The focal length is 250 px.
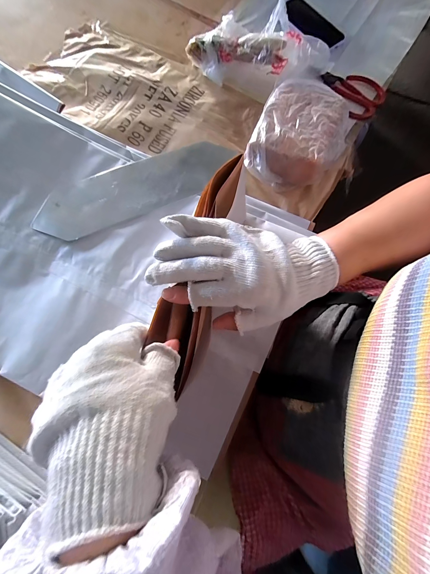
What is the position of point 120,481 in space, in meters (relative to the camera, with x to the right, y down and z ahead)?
(-0.046, 0.095, 0.124)

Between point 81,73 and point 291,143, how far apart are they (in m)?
0.430

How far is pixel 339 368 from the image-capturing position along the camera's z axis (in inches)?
11.15

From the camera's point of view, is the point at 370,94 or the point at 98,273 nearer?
the point at 98,273

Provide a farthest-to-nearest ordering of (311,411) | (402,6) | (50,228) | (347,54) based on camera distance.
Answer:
(402,6), (347,54), (50,228), (311,411)

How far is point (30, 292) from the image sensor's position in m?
0.362

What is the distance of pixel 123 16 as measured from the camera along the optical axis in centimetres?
52.9

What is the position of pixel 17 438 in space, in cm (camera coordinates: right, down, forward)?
(-25.2, 19.4, 32.5)

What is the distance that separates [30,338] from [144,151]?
1.136 feet

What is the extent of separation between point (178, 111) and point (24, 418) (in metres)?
0.548

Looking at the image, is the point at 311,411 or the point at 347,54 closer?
the point at 311,411

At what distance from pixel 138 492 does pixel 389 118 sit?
1.875m

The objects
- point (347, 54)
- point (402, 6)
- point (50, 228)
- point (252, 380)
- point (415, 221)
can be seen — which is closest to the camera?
point (415, 221)

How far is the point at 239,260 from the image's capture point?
9.07 inches

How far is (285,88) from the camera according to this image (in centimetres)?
42.4

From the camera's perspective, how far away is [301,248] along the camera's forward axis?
0.264 m

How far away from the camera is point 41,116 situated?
42.5cm

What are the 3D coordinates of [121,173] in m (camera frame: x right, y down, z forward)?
(-0.153, -0.185, 0.416)

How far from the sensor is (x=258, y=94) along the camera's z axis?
1.615 feet

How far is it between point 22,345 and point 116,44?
0.600 metres

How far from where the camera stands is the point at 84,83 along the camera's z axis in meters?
0.483

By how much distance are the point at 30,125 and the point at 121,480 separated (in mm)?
522

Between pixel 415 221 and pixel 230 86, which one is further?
pixel 230 86
